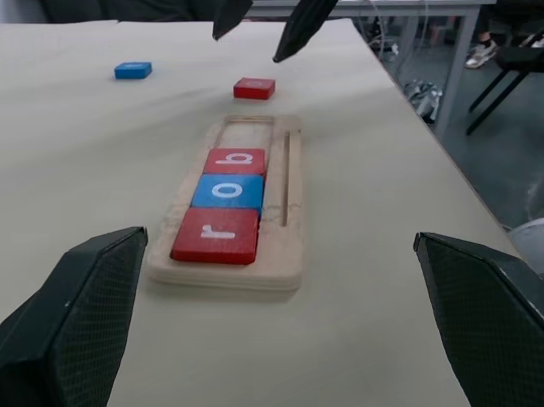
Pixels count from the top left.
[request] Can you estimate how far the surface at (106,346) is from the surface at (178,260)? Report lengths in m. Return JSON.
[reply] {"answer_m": 0.071}
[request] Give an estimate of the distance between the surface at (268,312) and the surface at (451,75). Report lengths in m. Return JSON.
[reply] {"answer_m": 1.524}
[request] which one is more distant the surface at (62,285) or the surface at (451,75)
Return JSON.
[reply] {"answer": "surface at (451,75)"}
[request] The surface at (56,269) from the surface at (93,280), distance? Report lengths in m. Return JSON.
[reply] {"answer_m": 0.008}
